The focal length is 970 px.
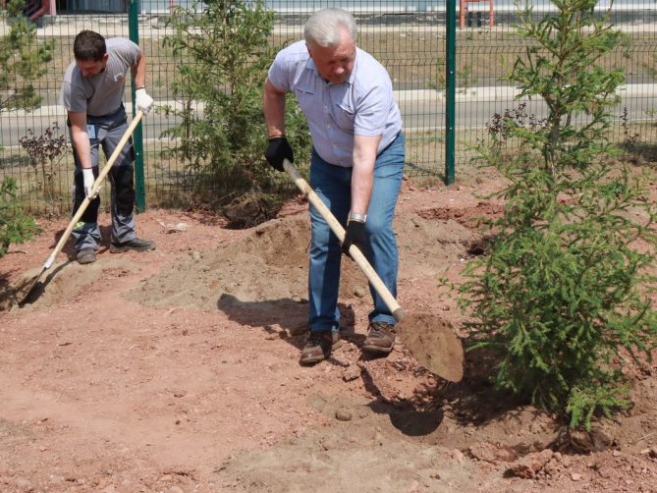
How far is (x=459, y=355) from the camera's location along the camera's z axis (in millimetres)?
4398

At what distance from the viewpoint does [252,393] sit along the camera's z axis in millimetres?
4806

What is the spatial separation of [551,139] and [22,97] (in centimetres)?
622

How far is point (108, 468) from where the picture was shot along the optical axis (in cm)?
405

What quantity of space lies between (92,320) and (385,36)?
5.84 metres

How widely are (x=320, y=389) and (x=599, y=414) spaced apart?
1.34 meters

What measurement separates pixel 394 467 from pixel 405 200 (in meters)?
4.86

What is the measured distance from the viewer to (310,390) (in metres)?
4.83

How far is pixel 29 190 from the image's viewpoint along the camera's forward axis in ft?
29.2

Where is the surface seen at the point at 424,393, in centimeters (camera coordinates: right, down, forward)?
(47, 71, 475)

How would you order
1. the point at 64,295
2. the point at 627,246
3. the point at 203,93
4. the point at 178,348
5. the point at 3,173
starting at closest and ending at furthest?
the point at 627,246 < the point at 178,348 < the point at 64,295 < the point at 203,93 < the point at 3,173

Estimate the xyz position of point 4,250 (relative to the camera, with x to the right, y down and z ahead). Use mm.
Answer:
(-2253, 30, 6797)

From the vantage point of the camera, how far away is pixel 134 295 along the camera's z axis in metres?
6.46

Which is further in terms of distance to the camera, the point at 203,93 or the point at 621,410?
the point at 203,93

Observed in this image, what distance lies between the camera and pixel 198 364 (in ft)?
16.9

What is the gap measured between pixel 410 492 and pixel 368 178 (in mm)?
1534

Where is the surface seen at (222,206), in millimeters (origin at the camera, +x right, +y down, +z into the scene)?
(-942, -354, 8651)

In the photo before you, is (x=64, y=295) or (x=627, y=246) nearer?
(x=627, y=246)

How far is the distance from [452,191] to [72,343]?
4.70 metres

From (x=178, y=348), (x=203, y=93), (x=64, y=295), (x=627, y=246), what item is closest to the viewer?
(x=627, y=246)

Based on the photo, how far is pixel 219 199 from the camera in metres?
8.70

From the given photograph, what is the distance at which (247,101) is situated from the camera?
27.2 feet

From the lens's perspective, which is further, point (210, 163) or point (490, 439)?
point (210, 163)
